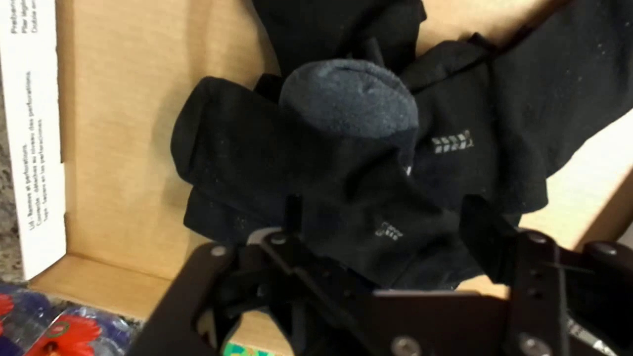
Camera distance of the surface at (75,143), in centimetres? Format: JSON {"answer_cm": 25.4}
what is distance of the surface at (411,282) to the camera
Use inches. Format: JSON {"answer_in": 8.9}
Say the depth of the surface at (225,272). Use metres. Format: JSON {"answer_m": 0.104}
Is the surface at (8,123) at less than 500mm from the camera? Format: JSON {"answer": true}
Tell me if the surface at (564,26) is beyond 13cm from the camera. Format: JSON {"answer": true}
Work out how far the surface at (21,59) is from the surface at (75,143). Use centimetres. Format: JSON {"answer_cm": 6.5}
